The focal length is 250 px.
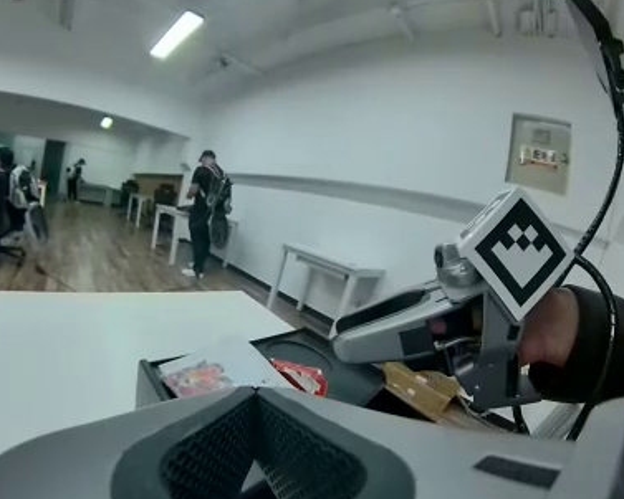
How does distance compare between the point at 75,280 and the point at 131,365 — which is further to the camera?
the point at 75,280

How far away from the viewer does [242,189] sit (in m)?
3.48

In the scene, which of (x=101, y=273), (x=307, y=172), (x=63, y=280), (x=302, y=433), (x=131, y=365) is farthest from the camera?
(x=307, y=172)

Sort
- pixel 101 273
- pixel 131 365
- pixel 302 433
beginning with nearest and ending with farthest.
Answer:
pixel 302 433, pixel 131 365, pixel 101 273

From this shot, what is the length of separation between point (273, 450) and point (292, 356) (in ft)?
0.70

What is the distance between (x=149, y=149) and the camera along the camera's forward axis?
466.6 centimetres

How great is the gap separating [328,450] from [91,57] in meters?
4.88

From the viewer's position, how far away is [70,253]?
209.5 cm

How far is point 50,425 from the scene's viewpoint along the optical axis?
118mm

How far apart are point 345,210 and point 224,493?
8.395 feet

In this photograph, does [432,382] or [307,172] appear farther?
[307,172]

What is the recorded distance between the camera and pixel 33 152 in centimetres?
268.9

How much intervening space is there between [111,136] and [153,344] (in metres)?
5.89

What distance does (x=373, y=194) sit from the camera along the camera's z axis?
2.39 meters

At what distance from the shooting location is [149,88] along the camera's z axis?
10.559 feet

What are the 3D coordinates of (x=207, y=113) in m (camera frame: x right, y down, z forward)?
(-1.806, -2.574, 4.076)

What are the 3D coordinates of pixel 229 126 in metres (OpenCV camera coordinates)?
(-1.242, -2.001, 3.664)

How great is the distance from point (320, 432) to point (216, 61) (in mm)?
4371

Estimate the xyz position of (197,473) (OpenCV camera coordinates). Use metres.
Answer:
(-0.031, 0.069, 0.054)

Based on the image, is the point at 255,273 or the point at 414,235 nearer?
the point at 414,235

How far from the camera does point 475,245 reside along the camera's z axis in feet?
0.53

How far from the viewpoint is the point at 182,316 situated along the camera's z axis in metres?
0.42

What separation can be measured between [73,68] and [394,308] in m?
4.79
